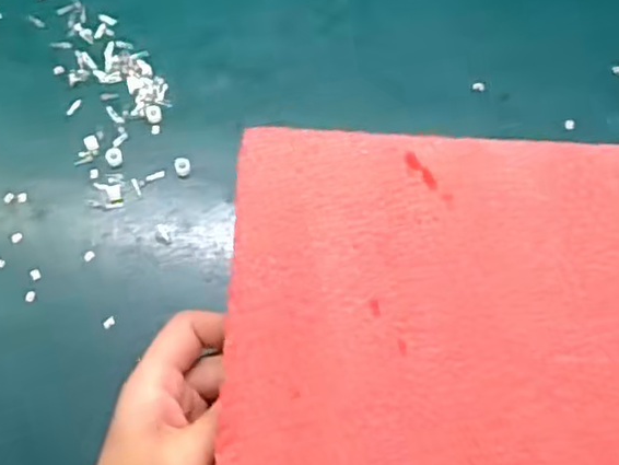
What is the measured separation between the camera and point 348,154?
0.329m

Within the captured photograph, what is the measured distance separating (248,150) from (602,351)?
17.0 centimetres

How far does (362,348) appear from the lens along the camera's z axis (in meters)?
0.313

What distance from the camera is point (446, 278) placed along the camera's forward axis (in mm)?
326

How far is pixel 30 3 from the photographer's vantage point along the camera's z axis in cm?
53.5

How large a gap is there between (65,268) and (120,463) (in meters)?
0.181

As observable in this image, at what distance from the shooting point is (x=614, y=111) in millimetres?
539

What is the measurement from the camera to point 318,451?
0.996ft

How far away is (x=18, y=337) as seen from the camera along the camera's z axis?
444mm

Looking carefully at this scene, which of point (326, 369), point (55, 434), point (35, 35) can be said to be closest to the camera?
point (326, 369)

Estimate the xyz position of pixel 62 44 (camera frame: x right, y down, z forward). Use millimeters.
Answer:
(-179, -136, 521)

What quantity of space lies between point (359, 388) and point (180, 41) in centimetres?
31.9

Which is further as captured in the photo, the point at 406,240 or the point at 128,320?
the point at 128,320

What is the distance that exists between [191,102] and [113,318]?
160mm

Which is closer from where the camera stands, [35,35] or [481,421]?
[481,421]

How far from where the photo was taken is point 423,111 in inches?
20.84

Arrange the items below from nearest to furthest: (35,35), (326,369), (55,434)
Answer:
(326,369)
(55,434)
(35,35)

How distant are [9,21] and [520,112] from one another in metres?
0.369

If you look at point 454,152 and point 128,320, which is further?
point 128,320

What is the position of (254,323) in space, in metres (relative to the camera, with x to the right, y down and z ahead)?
(-0.024, 0.037, 0.308)

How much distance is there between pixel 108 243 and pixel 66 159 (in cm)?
6.7

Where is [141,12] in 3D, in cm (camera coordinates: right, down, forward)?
(-12.5, -16.3, 54.1)

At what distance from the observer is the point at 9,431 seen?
0.431 meters
